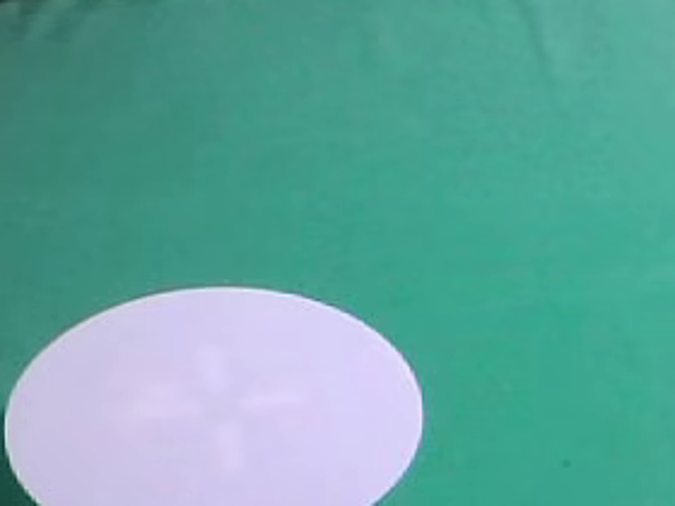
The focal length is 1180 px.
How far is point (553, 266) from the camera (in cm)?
41.2
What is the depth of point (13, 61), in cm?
58.7
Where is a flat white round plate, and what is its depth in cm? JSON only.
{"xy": [210, 422], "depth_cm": 34.6}
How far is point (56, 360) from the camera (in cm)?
36.1
